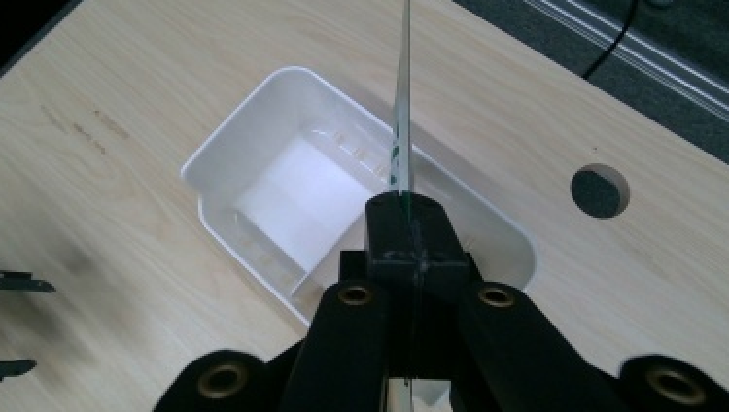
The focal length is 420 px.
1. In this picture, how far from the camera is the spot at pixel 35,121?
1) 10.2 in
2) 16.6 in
2
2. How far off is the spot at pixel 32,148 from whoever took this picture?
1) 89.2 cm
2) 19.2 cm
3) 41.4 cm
3
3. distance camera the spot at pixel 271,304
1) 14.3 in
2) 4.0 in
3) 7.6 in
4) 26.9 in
1
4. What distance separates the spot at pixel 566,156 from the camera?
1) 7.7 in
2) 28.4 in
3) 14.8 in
3
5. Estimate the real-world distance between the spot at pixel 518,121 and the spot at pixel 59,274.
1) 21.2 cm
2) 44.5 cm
2
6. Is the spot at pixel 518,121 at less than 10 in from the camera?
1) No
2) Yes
1
